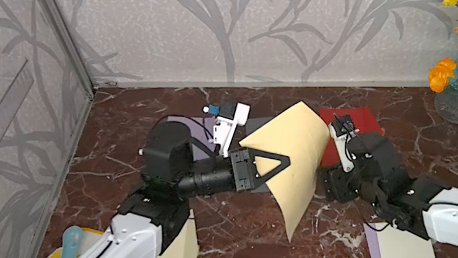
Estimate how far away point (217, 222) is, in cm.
97.7
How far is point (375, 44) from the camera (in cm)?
118.3
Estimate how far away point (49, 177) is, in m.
1.09
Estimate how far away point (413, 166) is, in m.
1.07
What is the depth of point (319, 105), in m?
1.19
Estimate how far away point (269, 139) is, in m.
0.74
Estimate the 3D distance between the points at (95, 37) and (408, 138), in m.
0.82
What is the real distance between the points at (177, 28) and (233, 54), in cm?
15.5
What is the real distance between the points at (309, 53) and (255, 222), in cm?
47.4
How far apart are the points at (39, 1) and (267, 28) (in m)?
0.52
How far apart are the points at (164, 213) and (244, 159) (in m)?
0.14
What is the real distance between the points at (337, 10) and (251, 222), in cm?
53.8
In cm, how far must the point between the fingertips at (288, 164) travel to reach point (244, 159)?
9.3
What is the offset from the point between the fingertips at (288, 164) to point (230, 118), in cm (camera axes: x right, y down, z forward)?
-9.1, -7.4, -2.6
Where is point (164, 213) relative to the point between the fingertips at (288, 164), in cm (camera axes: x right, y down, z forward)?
-16.7, 5.5, -12.7
